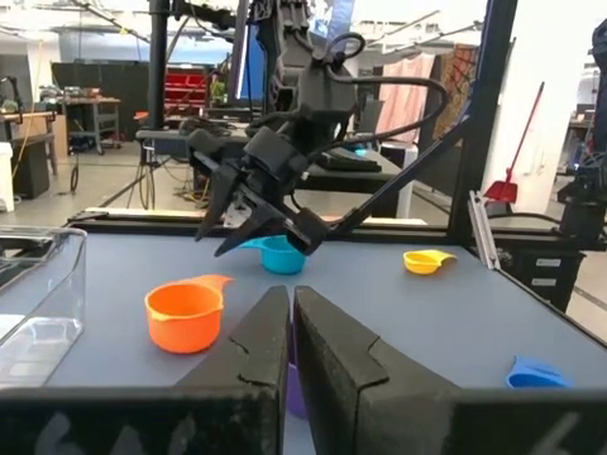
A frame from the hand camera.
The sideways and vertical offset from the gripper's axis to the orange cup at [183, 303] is 84 millimeters to the left and 160 millimeters down.
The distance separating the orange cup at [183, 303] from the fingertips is 331 millimeters.
